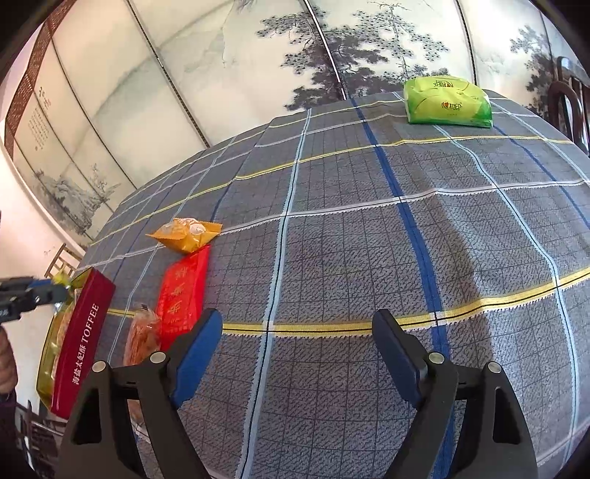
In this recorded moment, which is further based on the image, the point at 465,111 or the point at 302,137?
the point at 302,137

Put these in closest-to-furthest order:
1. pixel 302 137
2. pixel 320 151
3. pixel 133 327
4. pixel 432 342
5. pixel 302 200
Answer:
pixel 432 342 < pixel 133 327 < pixel 302 200 < pixel 320 151 < pixel 302 137

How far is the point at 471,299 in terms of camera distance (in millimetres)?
100

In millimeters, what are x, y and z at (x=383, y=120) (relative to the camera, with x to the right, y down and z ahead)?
(136, -201, 292)

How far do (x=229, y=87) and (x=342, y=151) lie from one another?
53.6 centimetres

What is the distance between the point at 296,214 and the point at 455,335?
0.16 metres

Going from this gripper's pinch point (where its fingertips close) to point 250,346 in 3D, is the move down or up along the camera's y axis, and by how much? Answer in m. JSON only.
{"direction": "down", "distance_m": 0.027}

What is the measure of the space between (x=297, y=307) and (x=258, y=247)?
7.5 cm

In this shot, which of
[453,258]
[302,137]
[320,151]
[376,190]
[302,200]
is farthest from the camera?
[302,137]

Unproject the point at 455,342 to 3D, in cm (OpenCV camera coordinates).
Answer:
(8.5, 4.9, 9.2)

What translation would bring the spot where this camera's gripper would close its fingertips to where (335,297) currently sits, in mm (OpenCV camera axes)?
(24, -6, 11)

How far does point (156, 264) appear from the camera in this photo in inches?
9.95

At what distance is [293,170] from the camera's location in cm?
27.0

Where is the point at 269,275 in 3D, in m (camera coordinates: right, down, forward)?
(-0.020, 0.020, 0.173)

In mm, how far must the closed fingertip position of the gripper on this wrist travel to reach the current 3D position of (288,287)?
31

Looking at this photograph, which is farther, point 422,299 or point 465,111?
point 465,111

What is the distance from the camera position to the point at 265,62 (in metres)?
0.48

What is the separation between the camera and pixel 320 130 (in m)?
0.34

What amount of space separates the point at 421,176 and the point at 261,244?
16.3cm

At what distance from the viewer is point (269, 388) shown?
115 millimetres

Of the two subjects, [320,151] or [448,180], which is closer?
[448,180]

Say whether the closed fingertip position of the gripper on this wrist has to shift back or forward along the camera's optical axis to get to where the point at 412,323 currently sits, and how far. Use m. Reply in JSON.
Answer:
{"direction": "back", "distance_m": 0.019}

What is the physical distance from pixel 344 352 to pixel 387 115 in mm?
354

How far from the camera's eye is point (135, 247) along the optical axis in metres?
0.32

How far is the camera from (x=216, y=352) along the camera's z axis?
0.14 m

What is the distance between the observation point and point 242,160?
369 mm

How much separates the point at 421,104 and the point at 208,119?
2.173ft
